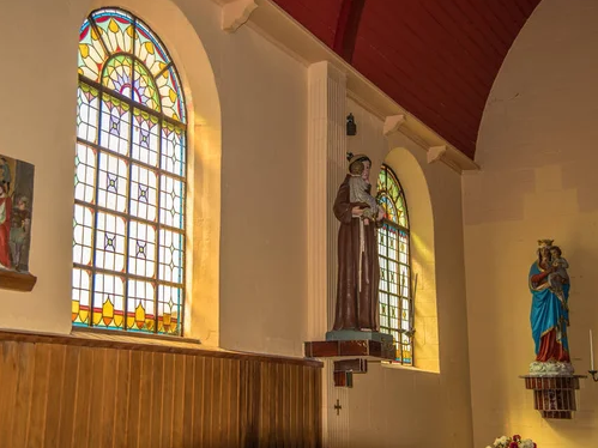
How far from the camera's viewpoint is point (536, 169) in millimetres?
12337

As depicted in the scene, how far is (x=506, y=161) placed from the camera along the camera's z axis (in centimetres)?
1261

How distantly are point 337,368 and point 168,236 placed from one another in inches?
90.4

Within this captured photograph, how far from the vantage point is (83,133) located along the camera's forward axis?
21.3ft

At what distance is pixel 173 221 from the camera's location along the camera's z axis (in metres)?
7.35

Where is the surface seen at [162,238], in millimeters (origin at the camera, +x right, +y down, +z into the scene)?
(-1137, 125, 7161)

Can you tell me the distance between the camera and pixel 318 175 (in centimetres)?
871

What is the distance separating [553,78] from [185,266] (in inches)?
289

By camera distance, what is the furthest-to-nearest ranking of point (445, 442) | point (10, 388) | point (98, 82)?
point (445, 442), point (98, 82), point (10, 388)

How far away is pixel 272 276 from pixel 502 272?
17.6 feet

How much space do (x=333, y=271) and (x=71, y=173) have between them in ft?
11.1

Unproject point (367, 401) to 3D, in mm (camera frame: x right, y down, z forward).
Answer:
(730, 1902, 9199)

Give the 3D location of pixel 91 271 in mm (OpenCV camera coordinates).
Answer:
(-1527, 349, 6336)

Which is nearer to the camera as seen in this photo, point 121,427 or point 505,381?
point 121,427

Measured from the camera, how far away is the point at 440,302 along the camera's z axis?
1160cm

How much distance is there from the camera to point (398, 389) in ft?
32.9

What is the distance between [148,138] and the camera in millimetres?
7163

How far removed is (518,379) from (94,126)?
755cm

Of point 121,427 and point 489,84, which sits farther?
point 489,84

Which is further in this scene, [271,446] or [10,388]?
[271,446]

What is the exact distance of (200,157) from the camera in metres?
7.55

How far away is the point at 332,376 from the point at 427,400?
2.77m

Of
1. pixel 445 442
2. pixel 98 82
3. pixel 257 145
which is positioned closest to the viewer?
pixel 98 82
